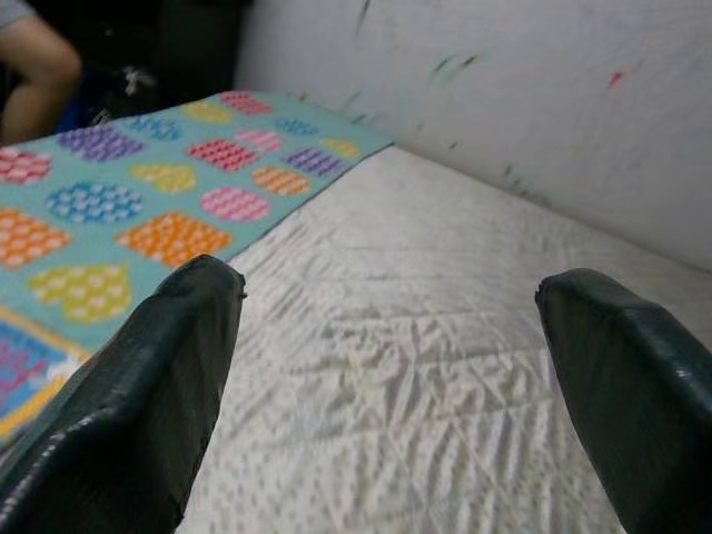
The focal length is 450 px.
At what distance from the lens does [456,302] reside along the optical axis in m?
0.786

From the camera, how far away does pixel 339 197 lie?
100.8cm

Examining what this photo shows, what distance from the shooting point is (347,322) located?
0.663m

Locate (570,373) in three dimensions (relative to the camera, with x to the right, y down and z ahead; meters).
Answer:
(0.043, 0.023, 0.092)

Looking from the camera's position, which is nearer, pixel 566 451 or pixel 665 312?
pixel 665 312

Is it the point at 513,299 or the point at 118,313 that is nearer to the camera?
the point at 118,313

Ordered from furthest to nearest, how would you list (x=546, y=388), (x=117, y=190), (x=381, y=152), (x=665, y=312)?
(x=381, y=152) → (x=117, y=190) → (x=546, y=388) → (x=665, y=312)

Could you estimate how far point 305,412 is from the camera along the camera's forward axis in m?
0.511

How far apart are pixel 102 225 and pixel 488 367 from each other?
2.013 ft

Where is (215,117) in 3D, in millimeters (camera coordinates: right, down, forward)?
(-358, -367, 1165)

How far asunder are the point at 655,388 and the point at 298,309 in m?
0.606

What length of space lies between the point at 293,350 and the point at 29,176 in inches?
21.28

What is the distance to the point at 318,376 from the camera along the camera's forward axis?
561 millimetres

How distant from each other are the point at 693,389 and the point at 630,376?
0.010 m

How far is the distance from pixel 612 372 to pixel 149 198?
0.830m

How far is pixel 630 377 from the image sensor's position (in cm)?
7.0

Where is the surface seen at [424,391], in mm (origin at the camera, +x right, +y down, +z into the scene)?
(88, 167, 589)

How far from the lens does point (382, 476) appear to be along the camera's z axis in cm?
47.0

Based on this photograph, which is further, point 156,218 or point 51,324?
point 156,218

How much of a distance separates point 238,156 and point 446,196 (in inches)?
20.95

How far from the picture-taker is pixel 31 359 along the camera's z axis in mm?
460

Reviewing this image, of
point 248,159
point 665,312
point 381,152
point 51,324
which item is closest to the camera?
point 665,312

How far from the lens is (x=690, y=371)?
6.2 centimetres
